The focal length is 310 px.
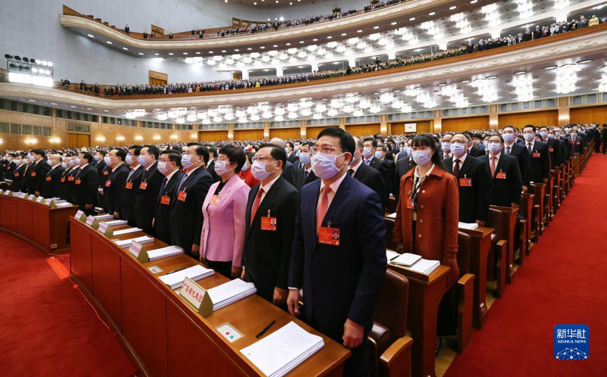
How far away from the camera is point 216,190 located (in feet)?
8.28

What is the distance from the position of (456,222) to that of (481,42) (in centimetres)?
1521

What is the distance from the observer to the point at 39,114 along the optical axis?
18.1m

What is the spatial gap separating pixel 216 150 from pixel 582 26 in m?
14.4

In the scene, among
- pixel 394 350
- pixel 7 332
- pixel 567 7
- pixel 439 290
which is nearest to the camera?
pixel 394 350

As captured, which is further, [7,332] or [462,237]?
[7,332]

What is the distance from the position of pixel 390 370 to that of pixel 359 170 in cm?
201

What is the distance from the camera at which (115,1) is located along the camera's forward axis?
75.6 feet

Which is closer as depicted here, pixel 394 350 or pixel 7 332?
pixel 394 350

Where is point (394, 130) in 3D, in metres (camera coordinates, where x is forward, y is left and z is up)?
(23.30, -6.86, 4.38)

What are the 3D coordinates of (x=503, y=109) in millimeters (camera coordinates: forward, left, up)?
(19250, -12466, 4914)

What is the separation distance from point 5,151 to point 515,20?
27.9 m

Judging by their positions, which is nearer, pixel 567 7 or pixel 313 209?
pixel 313 209

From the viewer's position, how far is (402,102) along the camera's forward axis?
19078mm

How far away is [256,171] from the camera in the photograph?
205 cm

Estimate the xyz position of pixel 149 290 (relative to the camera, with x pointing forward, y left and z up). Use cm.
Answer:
(206, 103, -68)

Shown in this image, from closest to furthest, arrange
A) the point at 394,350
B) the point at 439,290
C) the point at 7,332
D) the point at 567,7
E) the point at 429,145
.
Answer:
the point at 394,350 < the point at 439,290 < the point at 429,145 < the point at 7,332 < the point at 567,7

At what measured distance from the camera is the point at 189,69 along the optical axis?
28.8 metres

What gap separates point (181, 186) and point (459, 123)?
2198 centimetres

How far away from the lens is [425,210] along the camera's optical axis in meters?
2.32

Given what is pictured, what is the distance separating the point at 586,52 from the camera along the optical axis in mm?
10664

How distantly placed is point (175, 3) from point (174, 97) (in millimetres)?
12986

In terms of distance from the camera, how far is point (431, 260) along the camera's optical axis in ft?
6.93
